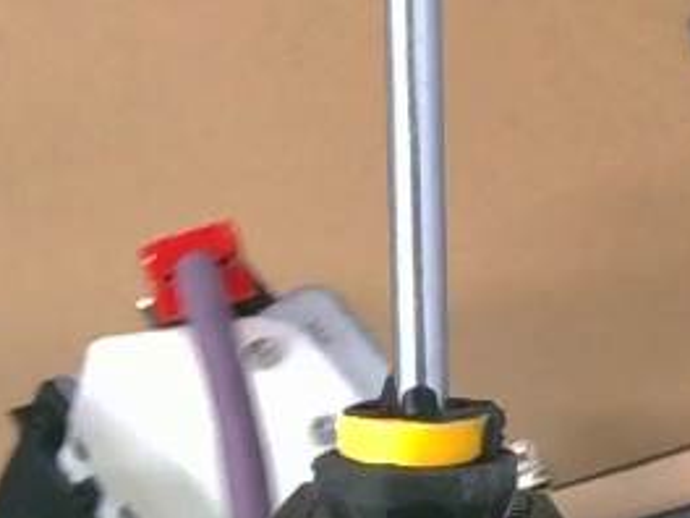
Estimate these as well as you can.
<question>What's the camera's distance to the surface at (x=401, y=317)?
(1) 7.9 cm
(2) 17.7 cm
(3) 11.8 cm
(4) 26.4 cm</question>
<answer>3</answer>
<question>What is the depth value of the surface at (x=179, y=302)?
(1) 22.5 cm
(2) 72.4 cm
(3) 12.5 cm
(4) 40.3 cm</question>
<answer>1</answer>
<question>In the actual world, the surface at (x=594, y=359) is how far from the surface at (x=476, y=425)?
(1) 24.8 cm
(2) 38.3 cm
(3) 16.1 cm</question>
<answer>1</answer>
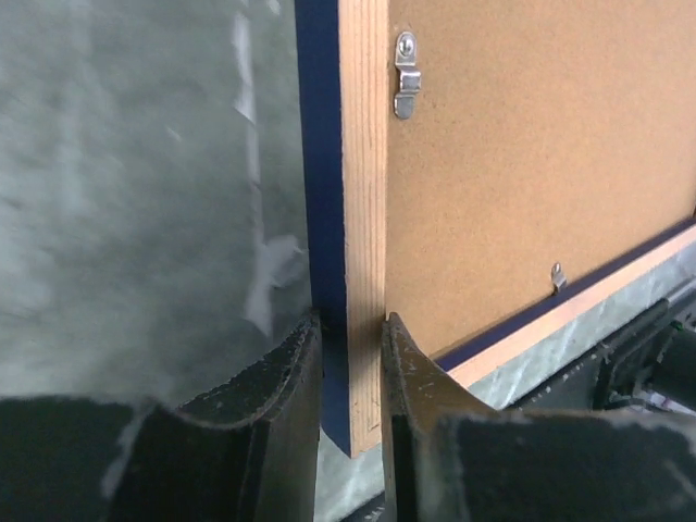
<question>What's the camera's distance to the surface at (x=94, y=261)?
(1) 10.8 cm
(2) 5.6 cm</question>
<answer>1</answer>
<question>What is the depth value of the surface at (x=280, y=408)?
(1) 7.5 cm
(2) 15.6 cm
(3) 3.6 cm</question>
<answer>1</answer>
<question>In the actual world, the surface at (x=496, y=87) is how far from the surface at (x=280, y=408)?
(1) 24.3 cm
(2) 43.7 cm
(3) 13.5 cm</question>
<answer>3</answer>
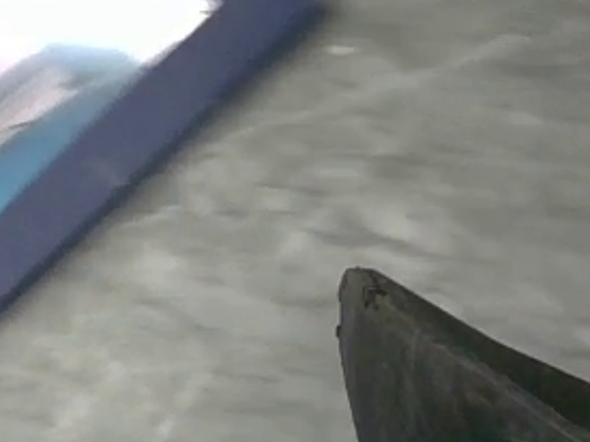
<question>What's the camera's distance to the surface at (x=561, y=226)?
(1) 26.5 cm
(2) 14.6 cm
(3) 48.2 cm</question>
<answer>1</answer>
<question>What is the depth value of the surface at (x=503, y=179)?
(1) 15.7 cm
(2) 9.2 cm
(3) 26.6 cm</question>
<answer>3</answer>
<question>In the actual world, the surface at (x=500, y=46) is how far from the surface at (x=86, y=415)?
(1) 16.3 cm
(2) 3.5 cm
(3) 7.5 cm
(4) 35.4 cm</question>
<answer>1</answer>
